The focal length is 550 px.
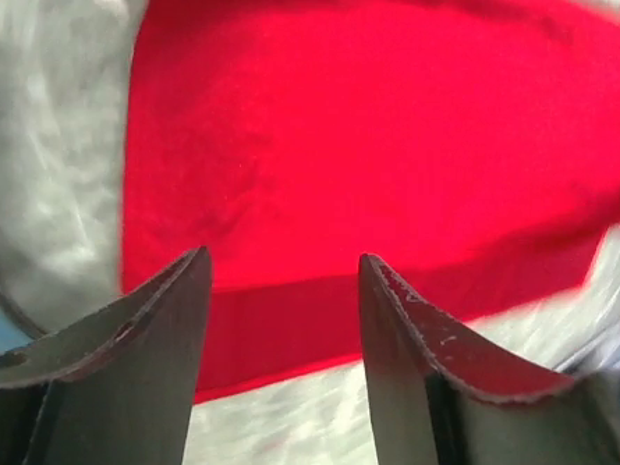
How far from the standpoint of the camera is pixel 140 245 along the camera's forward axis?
255mm

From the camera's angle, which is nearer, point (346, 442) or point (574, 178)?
point (346, 442)

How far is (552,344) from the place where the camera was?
565 mm

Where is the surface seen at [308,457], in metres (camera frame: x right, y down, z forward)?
(-0.001, 0.158, 0.394)

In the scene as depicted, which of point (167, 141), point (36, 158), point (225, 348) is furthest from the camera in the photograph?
point (225, 348)

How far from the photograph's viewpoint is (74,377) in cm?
6.6

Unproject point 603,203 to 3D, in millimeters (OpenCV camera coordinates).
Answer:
(272, -27, 504)

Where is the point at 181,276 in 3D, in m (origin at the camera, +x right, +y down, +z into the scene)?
(-0.028, 0.009, 0.119)

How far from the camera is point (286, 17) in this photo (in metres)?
0.252

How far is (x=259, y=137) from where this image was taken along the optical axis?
10.57 inches

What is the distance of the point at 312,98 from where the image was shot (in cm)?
27.8

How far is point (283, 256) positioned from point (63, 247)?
0.383 ft

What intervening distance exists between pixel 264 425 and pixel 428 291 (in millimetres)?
147

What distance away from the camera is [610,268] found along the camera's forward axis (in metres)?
0.579

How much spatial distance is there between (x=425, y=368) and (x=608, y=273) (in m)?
0.591

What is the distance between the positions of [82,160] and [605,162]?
17.19 inches

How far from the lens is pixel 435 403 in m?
0.063

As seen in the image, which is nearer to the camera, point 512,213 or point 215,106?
point 215,106

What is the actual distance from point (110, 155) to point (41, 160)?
0.091 feet

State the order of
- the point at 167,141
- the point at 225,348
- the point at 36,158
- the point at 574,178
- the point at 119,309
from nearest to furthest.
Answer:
the point at 119,309 < the point at 36,158 < the point at 167,141 < the point at 225,348 < the point at 574,178

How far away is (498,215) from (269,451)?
23.6 centimetres

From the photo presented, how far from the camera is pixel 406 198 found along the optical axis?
0.347 meters

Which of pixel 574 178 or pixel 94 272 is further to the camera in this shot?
pixel 574 178
